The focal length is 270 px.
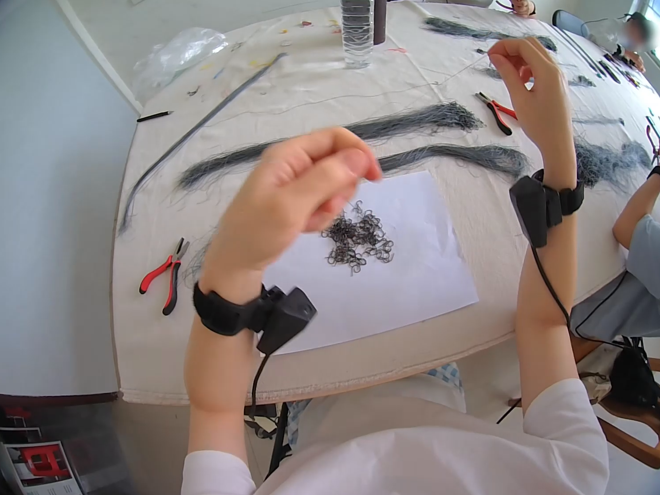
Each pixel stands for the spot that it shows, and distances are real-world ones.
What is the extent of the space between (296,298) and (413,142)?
1.082 ft

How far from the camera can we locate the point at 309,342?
0.324 meters

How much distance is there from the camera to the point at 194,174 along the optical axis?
0.407 metres

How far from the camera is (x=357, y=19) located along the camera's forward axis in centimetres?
37.5

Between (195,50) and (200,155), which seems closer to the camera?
(200,155)

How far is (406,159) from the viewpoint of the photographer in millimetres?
399

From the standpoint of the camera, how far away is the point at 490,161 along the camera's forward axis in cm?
38.1

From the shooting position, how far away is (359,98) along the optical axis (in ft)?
1.460

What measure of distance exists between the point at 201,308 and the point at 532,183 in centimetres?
30.5

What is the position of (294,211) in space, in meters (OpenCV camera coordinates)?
(-0.020, -0.020, 0.153)

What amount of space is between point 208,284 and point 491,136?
0.491 m

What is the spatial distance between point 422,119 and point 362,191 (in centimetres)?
18.4

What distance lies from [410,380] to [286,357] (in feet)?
0.782

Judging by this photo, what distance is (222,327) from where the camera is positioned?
0.635 ft

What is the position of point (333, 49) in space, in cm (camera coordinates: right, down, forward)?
(0.7, -46.7, 51.6)

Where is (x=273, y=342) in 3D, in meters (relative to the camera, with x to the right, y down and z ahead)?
(-0.050, 0.085, 0.229)

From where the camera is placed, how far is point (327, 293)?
0.343 m

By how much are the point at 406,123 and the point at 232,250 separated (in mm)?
381

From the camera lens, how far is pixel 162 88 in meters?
0.529
